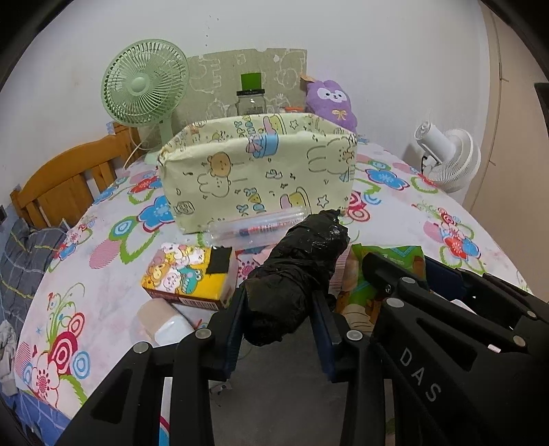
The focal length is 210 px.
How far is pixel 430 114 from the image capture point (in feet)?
1.992

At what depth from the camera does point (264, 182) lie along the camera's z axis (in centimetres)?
19.5

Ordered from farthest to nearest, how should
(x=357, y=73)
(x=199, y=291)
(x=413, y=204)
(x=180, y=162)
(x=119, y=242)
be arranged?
(x=357, y=73) > (x=413, y=204) > (x=119, y=242) > (x=180, y=162) > (x=199, y=291)

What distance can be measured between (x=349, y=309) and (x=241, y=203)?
5.57 inches

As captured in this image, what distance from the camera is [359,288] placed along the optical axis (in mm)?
119

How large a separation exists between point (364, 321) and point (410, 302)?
0.045 metres

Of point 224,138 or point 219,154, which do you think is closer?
point 219,154

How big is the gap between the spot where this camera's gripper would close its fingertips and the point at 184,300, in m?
0.070

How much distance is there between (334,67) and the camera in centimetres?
49.2

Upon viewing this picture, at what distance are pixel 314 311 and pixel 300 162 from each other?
13.8 cm

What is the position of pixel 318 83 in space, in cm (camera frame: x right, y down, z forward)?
(12.6, -46.9, 49.9)

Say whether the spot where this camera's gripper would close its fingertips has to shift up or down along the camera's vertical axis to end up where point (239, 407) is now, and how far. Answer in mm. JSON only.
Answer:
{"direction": "down", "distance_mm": 69}

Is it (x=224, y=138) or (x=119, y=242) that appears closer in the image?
(x=119, y=242)

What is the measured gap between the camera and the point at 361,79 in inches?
20.53

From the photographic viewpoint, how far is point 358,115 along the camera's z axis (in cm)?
61.1

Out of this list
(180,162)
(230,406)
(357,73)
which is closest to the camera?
(230,406)

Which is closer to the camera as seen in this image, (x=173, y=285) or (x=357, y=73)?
(x=173, y=285)

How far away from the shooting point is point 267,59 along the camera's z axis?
46.0cm

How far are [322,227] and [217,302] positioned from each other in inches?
3.48

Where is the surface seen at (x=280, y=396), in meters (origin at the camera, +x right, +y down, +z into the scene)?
(0.003, 0.097, 0.105)

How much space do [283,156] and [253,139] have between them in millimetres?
31

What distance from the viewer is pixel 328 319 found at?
0.270ft

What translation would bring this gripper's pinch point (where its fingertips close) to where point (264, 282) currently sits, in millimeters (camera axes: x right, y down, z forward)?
(-6, -13, -24)

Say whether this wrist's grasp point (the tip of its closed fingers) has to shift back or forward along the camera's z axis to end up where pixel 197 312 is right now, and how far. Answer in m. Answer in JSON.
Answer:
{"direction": "forward", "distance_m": 0.021}

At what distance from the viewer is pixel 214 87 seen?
0.494 metres

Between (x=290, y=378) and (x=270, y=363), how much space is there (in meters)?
0.017

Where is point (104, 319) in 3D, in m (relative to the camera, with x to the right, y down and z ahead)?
(-0.162, 0.075, 0.138)
